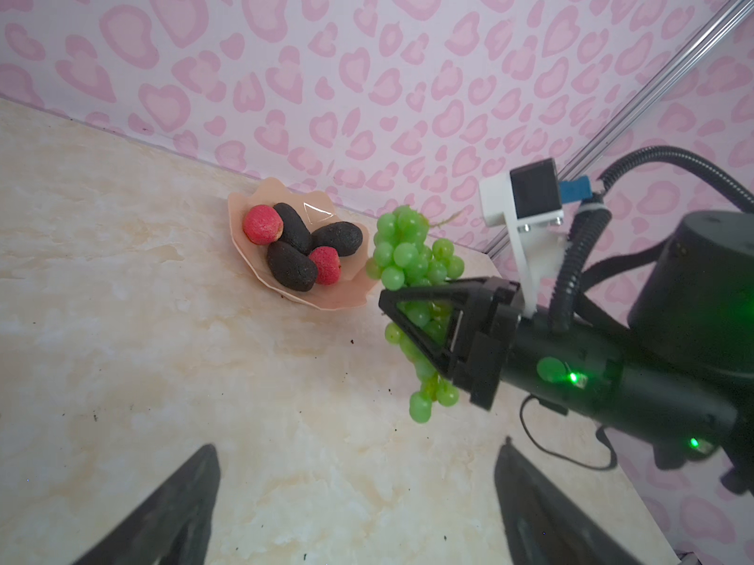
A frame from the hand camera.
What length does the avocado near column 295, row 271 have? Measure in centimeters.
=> 8.3
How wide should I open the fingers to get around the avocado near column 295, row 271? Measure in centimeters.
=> 5.0
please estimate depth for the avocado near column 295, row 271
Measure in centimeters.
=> 44.7
